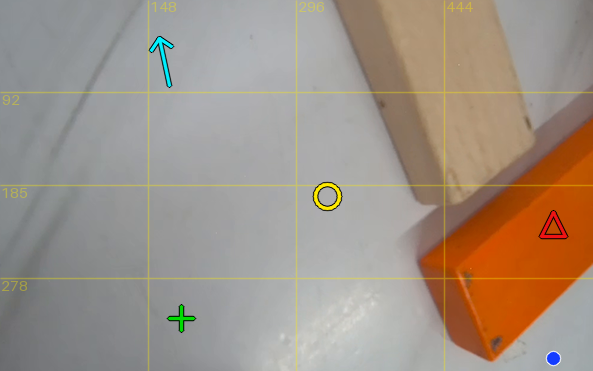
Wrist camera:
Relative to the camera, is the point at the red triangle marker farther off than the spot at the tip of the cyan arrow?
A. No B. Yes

B

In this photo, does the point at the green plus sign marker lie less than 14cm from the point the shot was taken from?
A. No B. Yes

B

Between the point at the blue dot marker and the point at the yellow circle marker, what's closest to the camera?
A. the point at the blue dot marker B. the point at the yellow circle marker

B

